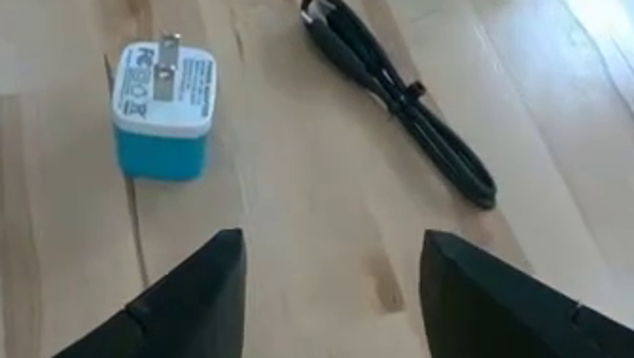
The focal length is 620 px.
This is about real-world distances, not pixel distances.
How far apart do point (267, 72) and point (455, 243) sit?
17.0 centimetres

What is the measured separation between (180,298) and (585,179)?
232 mm

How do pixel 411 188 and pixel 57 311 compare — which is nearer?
pixel 57 311

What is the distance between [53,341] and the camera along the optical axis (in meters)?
0.189

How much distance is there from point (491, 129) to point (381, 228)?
2.89 inches

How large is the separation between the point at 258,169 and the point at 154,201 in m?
0.041

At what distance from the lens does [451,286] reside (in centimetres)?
9.7

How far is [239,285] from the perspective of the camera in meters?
0.090

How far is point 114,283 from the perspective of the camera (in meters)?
0.202

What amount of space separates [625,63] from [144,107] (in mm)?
239

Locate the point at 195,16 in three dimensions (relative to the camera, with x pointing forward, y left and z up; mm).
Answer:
(263, 53, 71)

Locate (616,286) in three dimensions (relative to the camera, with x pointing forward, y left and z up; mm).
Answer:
(245, -116, -42)

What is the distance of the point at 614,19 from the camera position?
1.057 feet

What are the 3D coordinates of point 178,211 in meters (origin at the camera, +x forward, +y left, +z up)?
(0.220, 0.050, -0.011)

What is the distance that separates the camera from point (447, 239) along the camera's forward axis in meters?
0.106

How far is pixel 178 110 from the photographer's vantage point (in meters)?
0.195

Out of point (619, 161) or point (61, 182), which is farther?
point (619, 161)

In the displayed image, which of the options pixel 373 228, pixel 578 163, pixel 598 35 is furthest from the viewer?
pixel 598 35

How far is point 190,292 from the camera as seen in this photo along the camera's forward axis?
7.9 cm

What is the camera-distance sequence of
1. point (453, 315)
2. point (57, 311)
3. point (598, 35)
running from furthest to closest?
point (598, 35) > point (57, 311) > point (453, 315)

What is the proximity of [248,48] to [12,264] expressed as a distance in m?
0.127

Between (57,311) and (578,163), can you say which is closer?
(57,311)

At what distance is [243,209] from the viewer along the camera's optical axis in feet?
0.740
